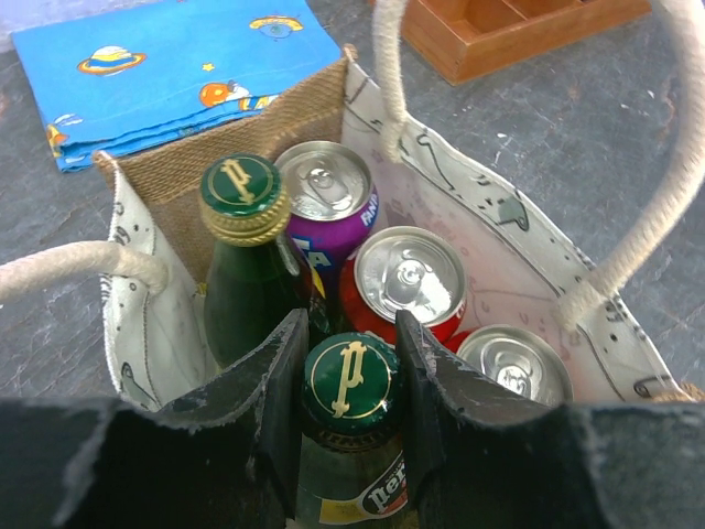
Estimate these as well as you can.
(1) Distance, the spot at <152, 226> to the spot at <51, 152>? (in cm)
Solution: ~25.5 centimeters
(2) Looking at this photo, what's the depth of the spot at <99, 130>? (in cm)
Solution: ~35.9 centimeters
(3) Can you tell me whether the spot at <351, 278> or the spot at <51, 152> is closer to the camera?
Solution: the spot at <351, 278>
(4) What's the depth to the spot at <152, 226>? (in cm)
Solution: ~18.4 centimeters
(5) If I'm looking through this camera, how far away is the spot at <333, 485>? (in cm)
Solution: ~12.7 centimeters
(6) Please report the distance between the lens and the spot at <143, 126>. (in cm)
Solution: ~36.8 centimeters
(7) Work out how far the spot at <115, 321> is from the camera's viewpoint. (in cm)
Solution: ~14.9 centimeters
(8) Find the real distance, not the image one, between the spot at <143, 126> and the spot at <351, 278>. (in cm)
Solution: ~27.6 centimeters
